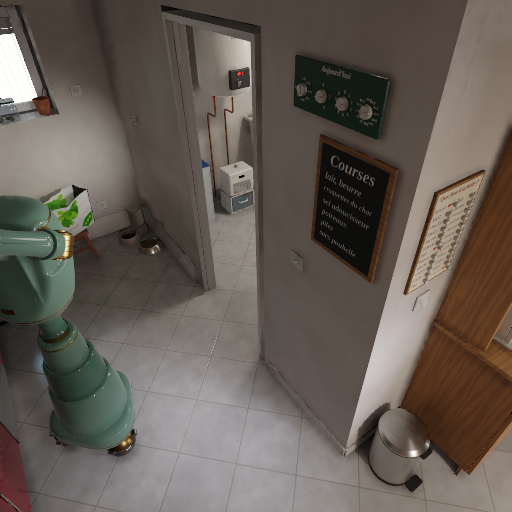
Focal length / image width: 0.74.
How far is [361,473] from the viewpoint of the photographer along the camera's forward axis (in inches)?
83.43

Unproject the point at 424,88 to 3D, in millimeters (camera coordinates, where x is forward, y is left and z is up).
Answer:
(977, -430, 427)

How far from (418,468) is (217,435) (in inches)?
45.38

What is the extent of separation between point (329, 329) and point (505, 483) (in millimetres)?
1355

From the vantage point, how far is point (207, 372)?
2643 millimetres

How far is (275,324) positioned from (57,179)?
244.3cm

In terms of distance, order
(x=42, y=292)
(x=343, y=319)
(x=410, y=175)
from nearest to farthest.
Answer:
(x=410, y=175) → (x=42, y=292) → (x=343, y=319)

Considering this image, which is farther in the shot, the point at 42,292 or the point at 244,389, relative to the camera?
the point at 244,389

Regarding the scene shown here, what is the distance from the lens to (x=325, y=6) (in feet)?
3.73

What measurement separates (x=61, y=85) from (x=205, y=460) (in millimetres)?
2960

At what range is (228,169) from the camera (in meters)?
3.98

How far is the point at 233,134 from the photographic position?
165.92 inches

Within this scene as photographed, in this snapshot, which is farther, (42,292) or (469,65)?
(42,292)

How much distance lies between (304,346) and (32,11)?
9.758ft

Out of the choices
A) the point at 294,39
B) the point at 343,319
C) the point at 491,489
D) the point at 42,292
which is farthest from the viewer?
the point at 491,489

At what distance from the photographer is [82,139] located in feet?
11.02

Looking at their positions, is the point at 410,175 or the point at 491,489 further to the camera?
the point at 491,489

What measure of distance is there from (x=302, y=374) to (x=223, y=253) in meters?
1.69

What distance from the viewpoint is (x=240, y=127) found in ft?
13.84

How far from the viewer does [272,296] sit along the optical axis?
219.5cm

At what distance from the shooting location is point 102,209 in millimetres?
3798

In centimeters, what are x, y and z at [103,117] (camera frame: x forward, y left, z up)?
(336.3, 133.8, 121.5)

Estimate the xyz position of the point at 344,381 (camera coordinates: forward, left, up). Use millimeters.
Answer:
(1870, -432, -612)
